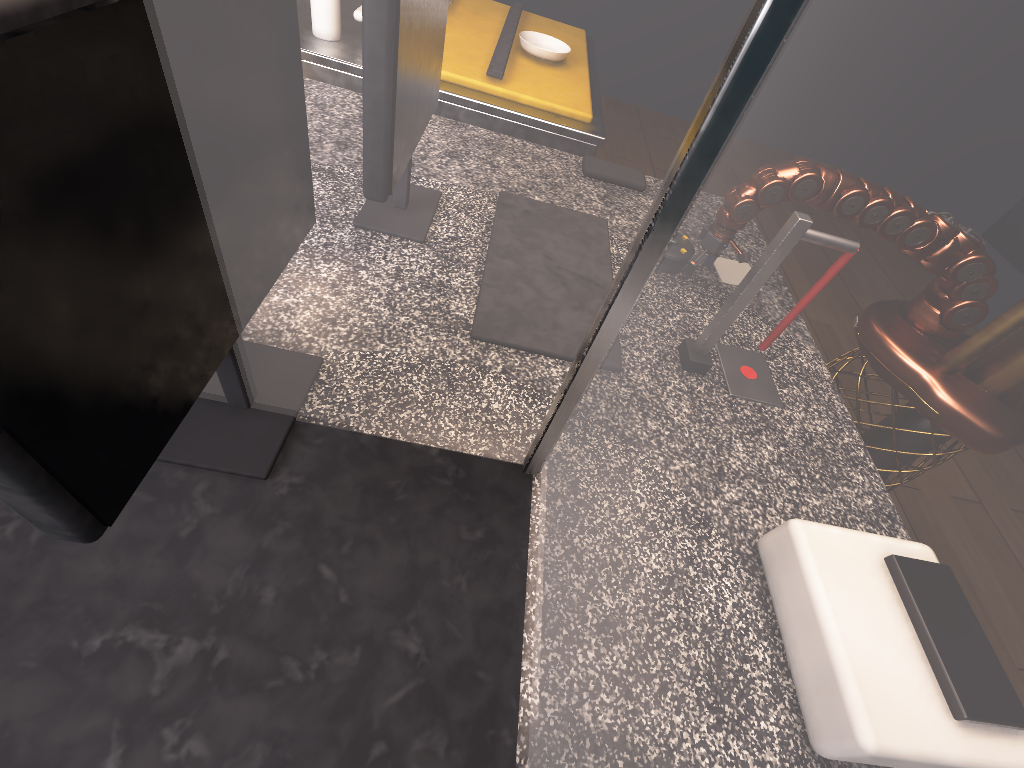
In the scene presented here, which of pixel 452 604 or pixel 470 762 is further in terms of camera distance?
pixel 452 604

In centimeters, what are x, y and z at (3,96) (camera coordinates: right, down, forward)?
(-31.0, -17.5, 28.6)

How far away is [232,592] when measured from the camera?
2.046 feet

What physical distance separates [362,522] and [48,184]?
536 mm

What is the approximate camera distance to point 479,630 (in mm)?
664

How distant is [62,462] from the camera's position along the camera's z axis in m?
0.39

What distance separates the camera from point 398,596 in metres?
0.67

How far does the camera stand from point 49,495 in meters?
0.40

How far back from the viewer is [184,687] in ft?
1.81

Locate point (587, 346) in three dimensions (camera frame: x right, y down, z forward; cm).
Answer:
(9.6, -4.8, 59.6)

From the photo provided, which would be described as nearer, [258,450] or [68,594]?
[68,594]

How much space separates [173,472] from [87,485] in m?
0.30

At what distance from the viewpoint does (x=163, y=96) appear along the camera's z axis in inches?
16.41

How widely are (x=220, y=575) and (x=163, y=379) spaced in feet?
0.96

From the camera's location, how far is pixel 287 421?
2.575 ft

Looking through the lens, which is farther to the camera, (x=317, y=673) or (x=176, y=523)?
(x=176, y=523)

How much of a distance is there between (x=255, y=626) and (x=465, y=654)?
275 millimetres

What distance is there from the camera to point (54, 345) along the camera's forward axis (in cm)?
36.1

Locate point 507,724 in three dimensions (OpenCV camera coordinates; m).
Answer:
(-0.006, 0.437, 0.603)

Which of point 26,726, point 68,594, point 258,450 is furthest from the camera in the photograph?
point 258,450

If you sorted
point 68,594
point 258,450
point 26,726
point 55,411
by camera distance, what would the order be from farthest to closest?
1. point 258,450
2. point 68,594
3. point 26,726
4. point 55,411

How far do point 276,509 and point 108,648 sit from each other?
230 mm

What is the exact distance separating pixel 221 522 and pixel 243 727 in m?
0.26
